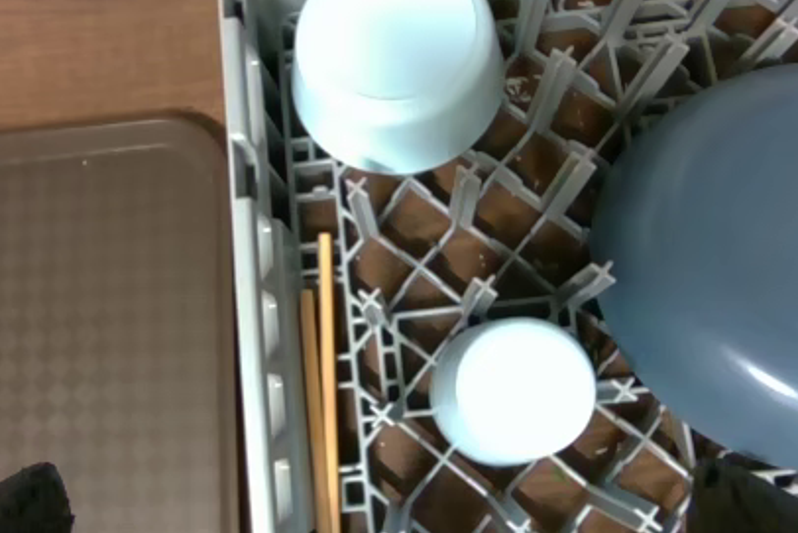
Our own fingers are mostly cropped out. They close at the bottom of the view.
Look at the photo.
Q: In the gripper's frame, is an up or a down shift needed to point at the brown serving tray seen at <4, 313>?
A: down
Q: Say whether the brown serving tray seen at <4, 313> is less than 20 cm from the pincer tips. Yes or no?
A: no
